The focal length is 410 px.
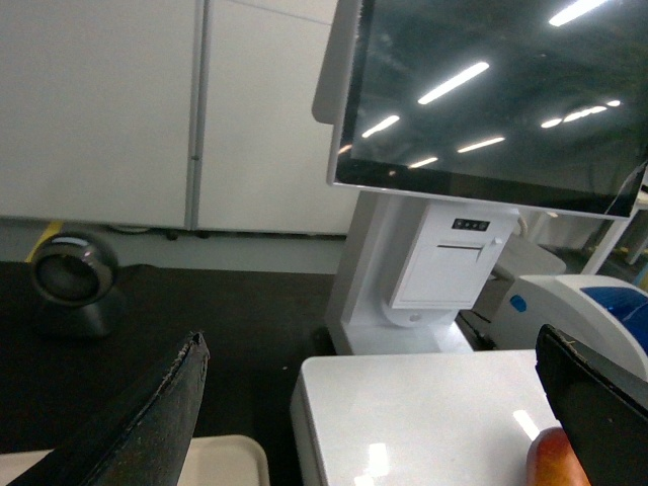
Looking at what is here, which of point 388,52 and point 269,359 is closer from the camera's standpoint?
point 388,52

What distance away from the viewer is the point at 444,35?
1.101 feet

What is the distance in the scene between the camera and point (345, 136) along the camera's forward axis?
1.120 ft

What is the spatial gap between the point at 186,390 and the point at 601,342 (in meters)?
0.57

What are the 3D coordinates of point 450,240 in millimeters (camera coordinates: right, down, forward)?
(134, -13, 464)

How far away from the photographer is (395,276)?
0.48m

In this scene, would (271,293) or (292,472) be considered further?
(271,293)

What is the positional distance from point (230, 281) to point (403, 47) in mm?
468

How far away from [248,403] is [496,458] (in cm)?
27.3

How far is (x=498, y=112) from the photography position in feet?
1.25

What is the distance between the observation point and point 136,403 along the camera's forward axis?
74mm

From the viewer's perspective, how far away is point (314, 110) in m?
0.41

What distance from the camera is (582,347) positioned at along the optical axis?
87mm

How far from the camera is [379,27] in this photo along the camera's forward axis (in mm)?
318

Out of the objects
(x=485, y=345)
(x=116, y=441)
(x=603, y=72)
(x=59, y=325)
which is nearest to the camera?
(x=116, y=441)

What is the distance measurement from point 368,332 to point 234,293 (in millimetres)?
236

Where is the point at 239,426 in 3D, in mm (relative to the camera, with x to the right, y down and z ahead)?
(-103, 194, 449)
